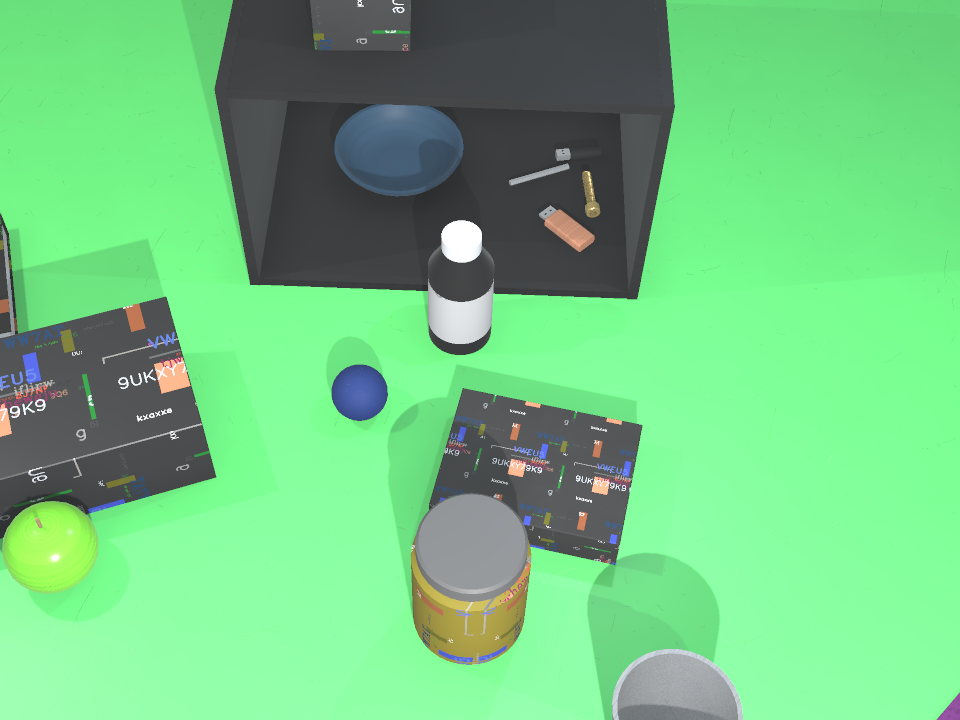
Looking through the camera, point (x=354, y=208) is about 113.3 cm away.
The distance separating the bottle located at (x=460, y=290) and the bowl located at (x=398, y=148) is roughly 23.2 cm.
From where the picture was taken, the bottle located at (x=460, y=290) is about 99.0 cm away.
